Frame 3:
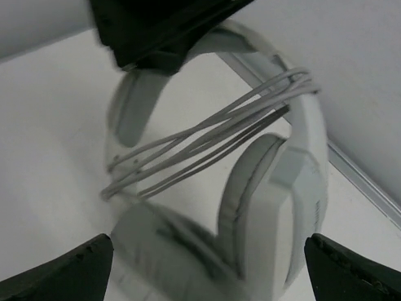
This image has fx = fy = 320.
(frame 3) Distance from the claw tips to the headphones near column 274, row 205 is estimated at 5.0 centimetres.
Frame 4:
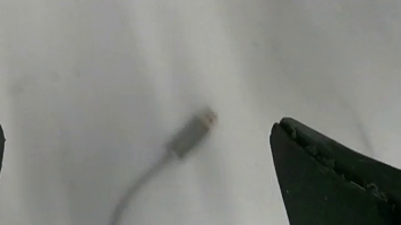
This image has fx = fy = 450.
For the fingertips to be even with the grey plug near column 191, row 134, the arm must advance 10.9 centimetres.
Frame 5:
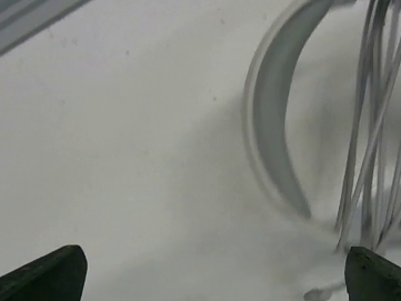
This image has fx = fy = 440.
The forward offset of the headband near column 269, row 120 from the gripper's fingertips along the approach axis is 13.4 centimetres.
